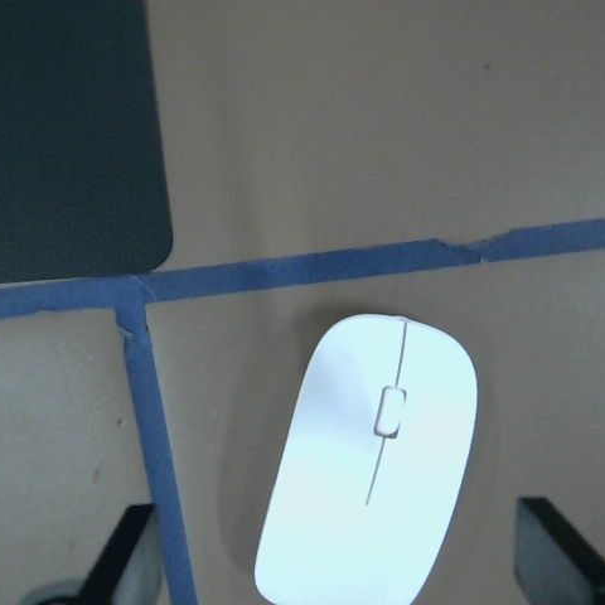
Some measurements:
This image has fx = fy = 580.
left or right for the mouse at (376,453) Right.
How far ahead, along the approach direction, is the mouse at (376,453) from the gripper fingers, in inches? ~1.1 in.
